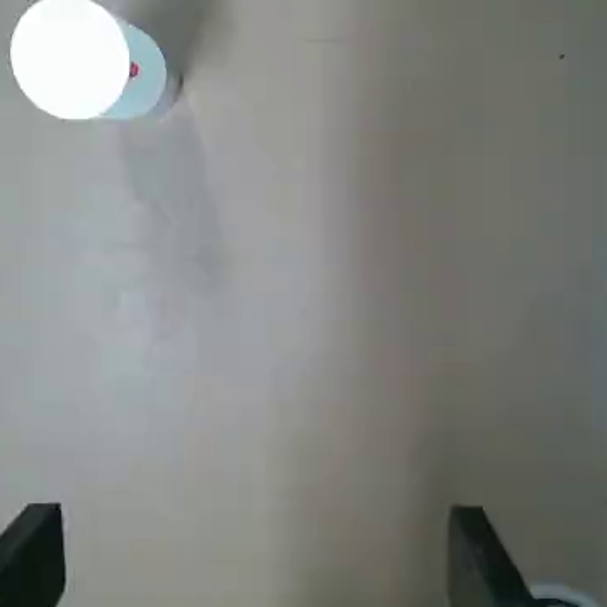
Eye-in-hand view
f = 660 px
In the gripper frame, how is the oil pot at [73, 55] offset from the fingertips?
Left 10.5 centimeters, then up 15.0 centimeters, then forward 18.9 centimeters.
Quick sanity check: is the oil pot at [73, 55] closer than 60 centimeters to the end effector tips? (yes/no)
Yes.
